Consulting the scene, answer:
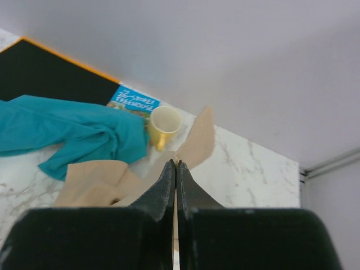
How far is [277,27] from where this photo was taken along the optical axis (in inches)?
17.16

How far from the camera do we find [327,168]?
2.330 feet

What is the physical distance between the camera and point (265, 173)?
0.699 metres

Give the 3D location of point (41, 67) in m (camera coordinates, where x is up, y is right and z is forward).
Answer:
(0.193, -0.389, 0.615)

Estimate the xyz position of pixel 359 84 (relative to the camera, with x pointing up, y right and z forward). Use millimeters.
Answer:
(113, 399, 482)

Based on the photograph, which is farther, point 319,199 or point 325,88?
point 319,199

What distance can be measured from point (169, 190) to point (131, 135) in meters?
0.460

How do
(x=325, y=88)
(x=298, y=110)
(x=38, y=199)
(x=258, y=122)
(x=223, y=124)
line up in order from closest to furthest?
(x=38, y=199) → (x=325, y=88) → (x=298, y=110) → (x=258, y=122) → (x=223, y=124)

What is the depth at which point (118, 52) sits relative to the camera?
0.597 meters

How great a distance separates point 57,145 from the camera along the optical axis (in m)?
0.536

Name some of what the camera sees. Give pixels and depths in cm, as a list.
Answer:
- teal cloth (73, 135): 50.3 cm
- yellow mug (162, 124): 59.3 cm
- picture book (132, 101): 64.0 cm

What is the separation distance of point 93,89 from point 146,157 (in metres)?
0.253

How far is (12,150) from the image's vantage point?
0.497m

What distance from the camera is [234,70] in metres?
0.542

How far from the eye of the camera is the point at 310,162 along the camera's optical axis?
29.48 inches

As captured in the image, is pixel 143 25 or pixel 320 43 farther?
pixel 143 25

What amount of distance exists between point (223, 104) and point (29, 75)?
1.786 ft

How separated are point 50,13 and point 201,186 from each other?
601 mm
